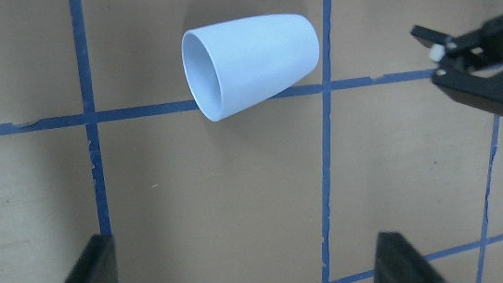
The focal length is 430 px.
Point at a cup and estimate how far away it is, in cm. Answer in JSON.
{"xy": [239, 61], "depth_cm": 34.1}
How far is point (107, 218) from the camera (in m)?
0.41
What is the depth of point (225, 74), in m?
0.34
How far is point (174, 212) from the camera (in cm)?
43.3
